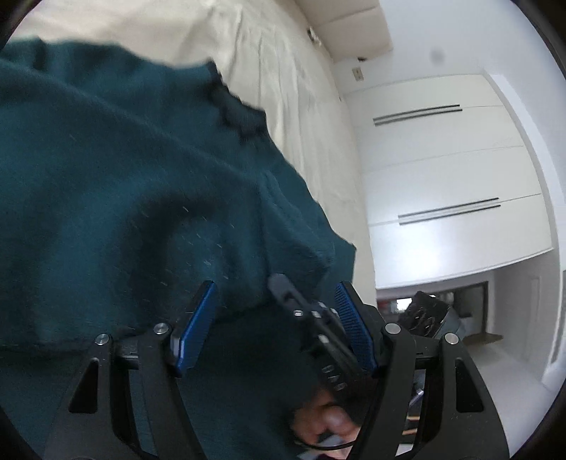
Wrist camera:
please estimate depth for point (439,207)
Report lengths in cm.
143.7

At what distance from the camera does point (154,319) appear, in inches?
4.0

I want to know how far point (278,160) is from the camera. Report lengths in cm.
26.5

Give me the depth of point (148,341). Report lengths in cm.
6.4

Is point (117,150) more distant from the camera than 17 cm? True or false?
false

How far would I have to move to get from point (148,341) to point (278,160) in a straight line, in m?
0.243

